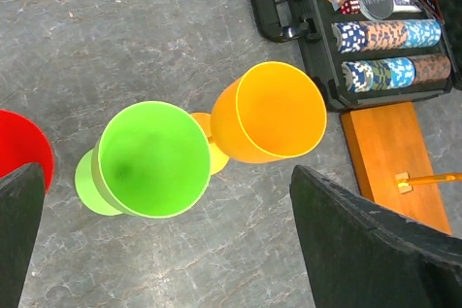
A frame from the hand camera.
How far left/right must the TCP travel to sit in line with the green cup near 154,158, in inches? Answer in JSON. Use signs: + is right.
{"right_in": -0.6}

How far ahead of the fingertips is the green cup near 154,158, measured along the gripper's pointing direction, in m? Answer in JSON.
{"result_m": 0.132}

